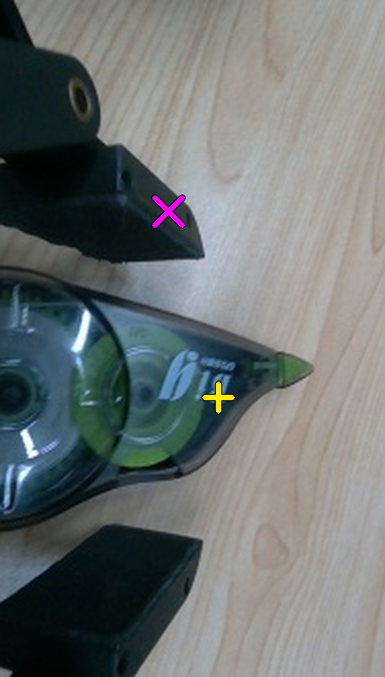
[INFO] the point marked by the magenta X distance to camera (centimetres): 7.8
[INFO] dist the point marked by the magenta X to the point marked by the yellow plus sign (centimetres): 4.6
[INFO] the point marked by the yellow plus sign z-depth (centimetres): 10.4
